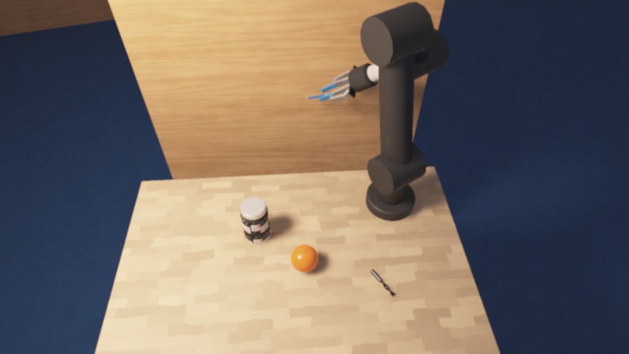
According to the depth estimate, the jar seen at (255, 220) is 0.98 meters from the camera.
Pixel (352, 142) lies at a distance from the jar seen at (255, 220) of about 0.59 meters.
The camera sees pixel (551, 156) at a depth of 2.52 meters.
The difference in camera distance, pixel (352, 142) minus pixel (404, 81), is 0.60 meters.
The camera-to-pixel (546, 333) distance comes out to 1.81 meters.
